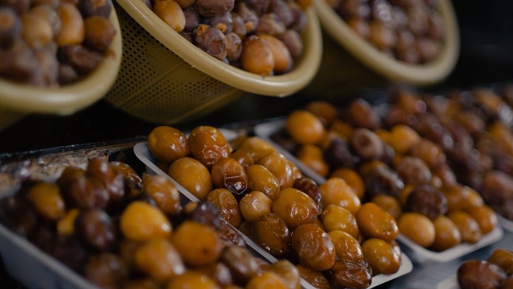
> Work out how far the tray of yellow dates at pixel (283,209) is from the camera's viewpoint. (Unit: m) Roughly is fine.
Around 0.46 metres
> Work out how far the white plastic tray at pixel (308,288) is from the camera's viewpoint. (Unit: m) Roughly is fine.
Around 0.43 metres
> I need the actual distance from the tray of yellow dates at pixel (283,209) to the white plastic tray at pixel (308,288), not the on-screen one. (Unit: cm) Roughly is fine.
Around 5 centimetres
